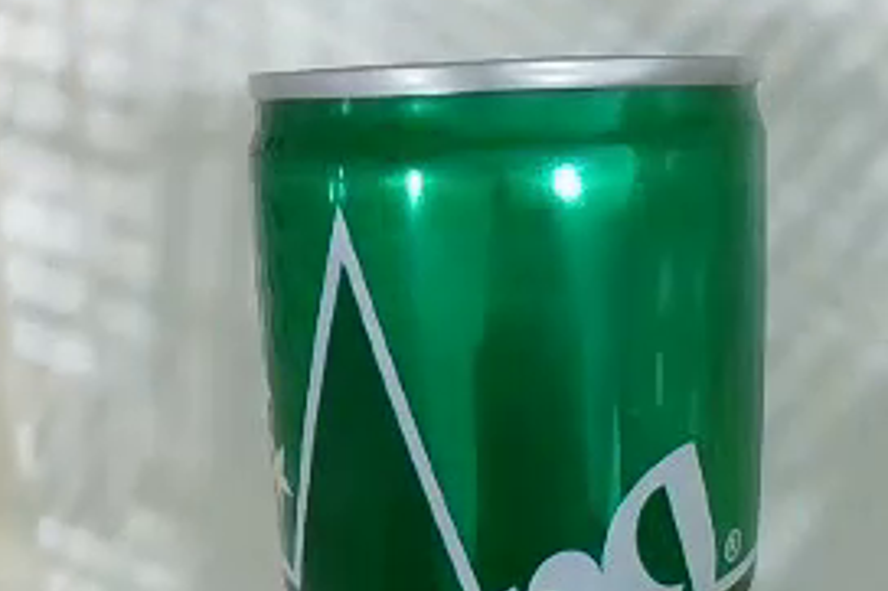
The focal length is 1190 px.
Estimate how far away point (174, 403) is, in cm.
20.9
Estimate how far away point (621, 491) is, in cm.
10.4
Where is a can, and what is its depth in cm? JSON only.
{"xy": [510, 249], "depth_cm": 9.8}
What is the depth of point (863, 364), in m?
0.20
